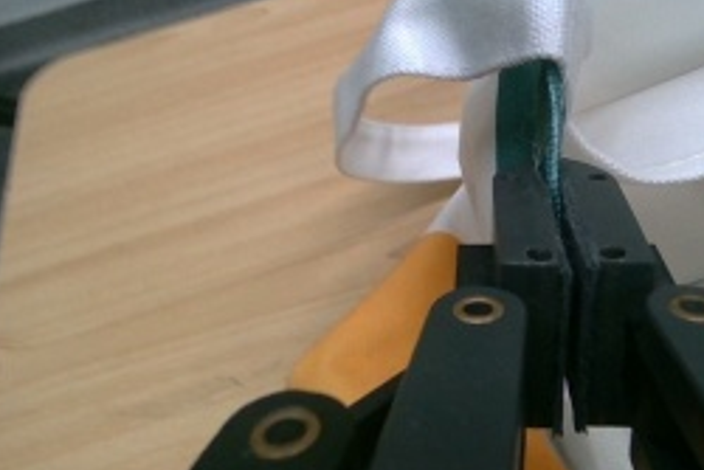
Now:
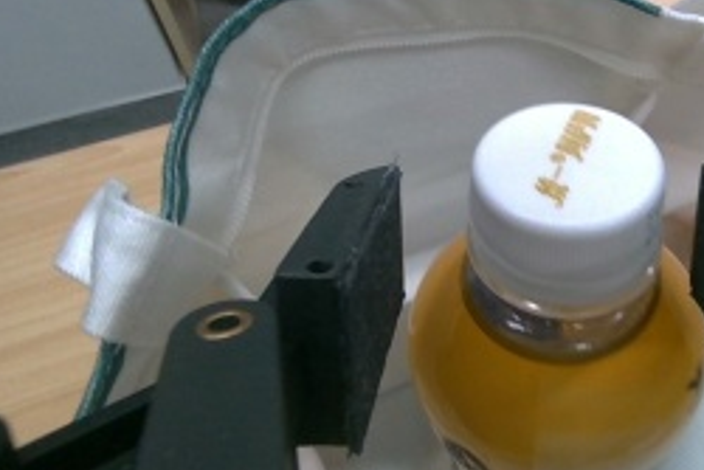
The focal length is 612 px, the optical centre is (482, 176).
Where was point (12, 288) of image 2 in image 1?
[190, 159]
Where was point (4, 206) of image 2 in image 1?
[162, 73]
